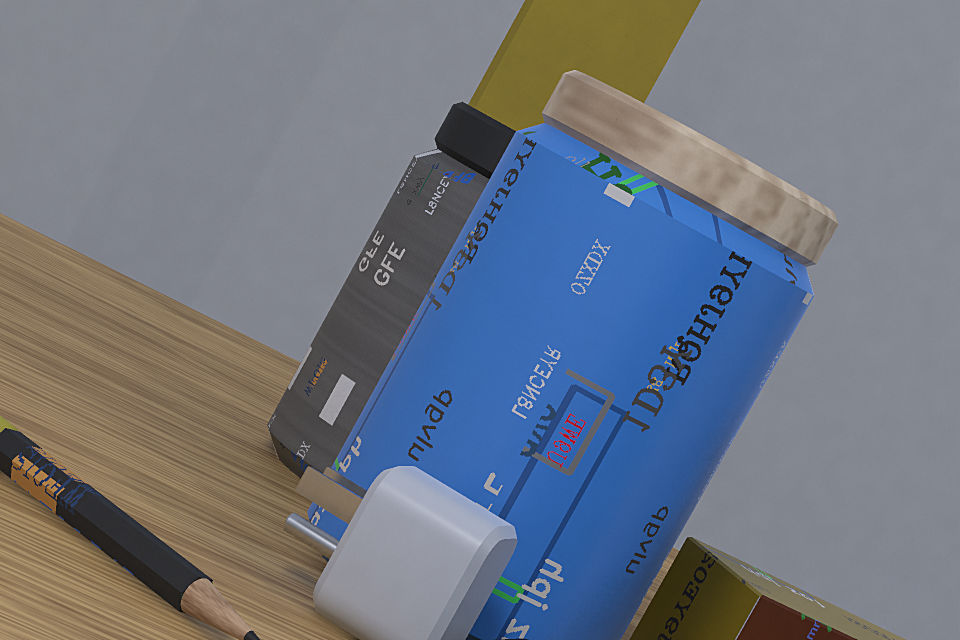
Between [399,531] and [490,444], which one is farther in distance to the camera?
[490,444]

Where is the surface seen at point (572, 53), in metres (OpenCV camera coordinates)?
(0.112, -0.321, 2.933)

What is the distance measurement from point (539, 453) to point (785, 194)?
0.272 ft

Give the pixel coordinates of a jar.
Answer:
[593,351]

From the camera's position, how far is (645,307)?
0.559 m

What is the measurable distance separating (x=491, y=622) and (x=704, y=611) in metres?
0.122

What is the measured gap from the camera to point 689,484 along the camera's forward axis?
582mm

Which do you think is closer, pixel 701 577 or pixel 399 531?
pixel 399 531

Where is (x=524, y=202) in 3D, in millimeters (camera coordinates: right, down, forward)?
(10, -28, 573)

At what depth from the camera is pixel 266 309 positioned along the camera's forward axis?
14.393 feet

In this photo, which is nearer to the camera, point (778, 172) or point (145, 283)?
point (145, 283)

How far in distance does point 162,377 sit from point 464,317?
0.168 meters

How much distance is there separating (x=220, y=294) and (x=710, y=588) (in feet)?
12.147

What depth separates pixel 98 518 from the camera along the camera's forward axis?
1.591ft

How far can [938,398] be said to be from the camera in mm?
5157

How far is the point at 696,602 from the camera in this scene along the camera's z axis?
67.7 cm

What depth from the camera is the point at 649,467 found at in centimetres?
56.9

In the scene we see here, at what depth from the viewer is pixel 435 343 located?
0.578 m
